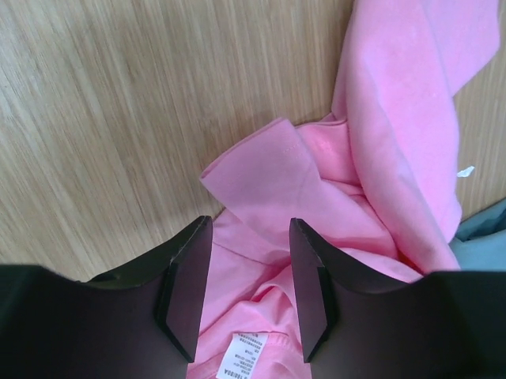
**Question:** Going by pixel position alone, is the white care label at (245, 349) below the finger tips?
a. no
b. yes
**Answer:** b.

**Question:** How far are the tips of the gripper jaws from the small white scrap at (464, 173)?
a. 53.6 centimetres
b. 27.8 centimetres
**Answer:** b.

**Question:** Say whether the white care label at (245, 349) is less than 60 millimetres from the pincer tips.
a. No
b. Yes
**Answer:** a.

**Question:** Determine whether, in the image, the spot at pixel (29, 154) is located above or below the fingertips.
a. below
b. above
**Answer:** b.

